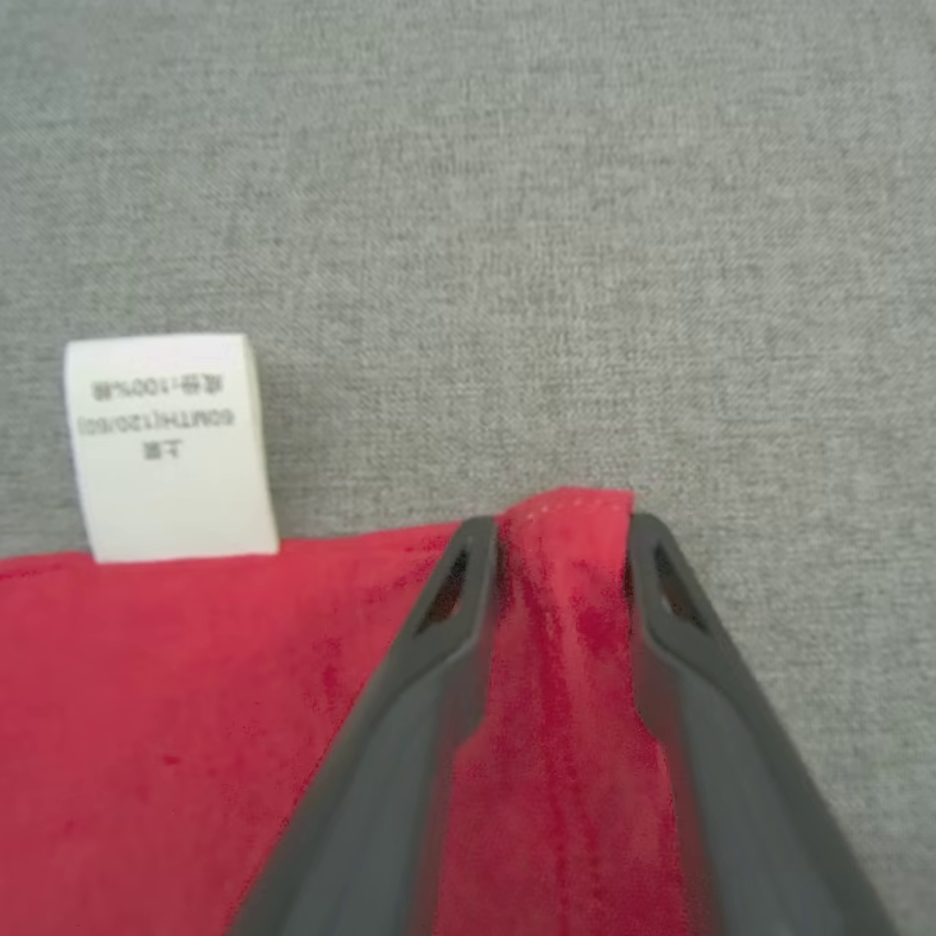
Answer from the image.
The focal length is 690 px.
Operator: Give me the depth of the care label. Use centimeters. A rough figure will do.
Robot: Close to 9 cm.
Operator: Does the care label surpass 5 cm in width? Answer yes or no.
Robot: No
